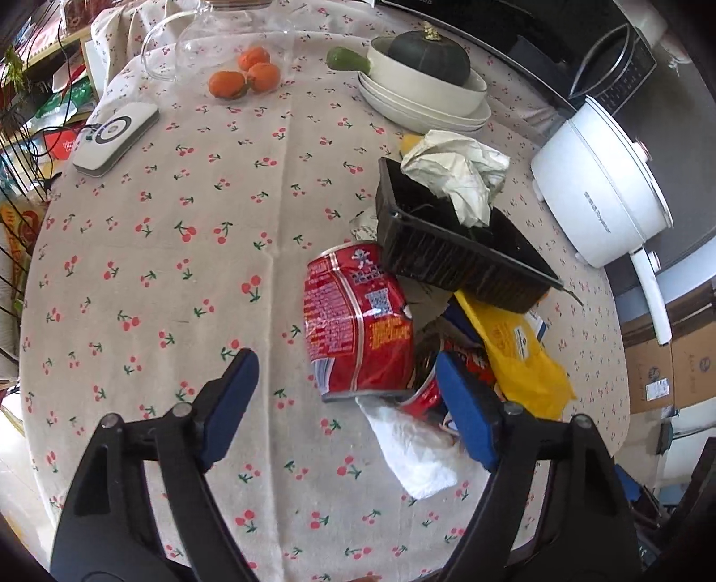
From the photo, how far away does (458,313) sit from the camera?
0.17m

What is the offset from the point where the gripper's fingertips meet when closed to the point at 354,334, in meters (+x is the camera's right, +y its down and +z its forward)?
(0.004, -0.009, 0.001)

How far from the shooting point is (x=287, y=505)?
0.12m

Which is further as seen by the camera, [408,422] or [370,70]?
[370,70]

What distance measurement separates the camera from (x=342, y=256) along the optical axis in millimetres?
142

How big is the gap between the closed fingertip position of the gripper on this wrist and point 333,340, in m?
0.01

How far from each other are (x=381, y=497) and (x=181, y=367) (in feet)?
0.49

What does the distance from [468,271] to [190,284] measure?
0.16 meters

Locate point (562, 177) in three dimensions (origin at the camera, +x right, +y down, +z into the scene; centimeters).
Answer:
(29.0, -14.0, 26.4)

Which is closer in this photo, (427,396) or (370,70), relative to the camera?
(427,396)

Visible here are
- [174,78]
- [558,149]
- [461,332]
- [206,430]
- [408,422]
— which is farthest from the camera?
[558,149]

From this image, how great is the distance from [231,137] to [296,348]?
0.19m

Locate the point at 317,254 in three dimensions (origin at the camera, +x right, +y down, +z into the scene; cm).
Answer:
(-2.0, -1.9, 18.9)

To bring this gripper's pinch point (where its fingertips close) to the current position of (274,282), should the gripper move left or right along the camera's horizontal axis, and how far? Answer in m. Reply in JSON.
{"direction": "left", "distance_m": 0.046}

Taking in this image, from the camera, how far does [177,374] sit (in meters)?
0.14

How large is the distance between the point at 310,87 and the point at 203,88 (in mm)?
127

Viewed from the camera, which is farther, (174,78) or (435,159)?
(174,78)

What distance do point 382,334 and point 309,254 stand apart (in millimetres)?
84

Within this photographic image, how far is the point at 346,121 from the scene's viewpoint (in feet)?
0.83

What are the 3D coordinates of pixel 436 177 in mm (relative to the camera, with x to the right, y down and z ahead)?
(55, -64, 154)

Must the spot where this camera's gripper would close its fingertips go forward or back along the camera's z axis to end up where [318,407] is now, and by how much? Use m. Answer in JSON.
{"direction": "forward", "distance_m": 0.021}

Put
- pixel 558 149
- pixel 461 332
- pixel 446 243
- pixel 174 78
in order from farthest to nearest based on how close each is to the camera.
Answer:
pixel 558 149 → pixel 174 78 → pixel 461 332 → pixel 446 243

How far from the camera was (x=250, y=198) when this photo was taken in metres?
0.19

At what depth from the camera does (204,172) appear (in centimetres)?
18.8

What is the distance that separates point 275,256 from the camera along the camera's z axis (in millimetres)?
180

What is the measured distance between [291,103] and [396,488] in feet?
1.16

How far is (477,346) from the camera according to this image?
0.497 ft
